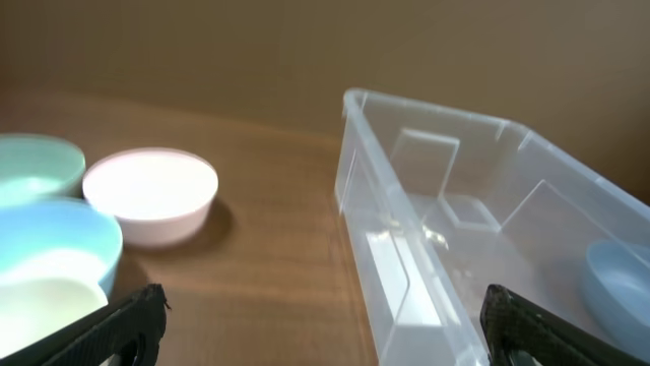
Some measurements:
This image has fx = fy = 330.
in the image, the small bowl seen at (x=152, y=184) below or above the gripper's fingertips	Above
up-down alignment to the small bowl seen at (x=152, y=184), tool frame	Down: 93 millimetres
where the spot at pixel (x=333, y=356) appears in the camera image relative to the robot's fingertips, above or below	Below
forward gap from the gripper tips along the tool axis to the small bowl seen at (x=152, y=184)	265 millimetres
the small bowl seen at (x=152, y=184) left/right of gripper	Left
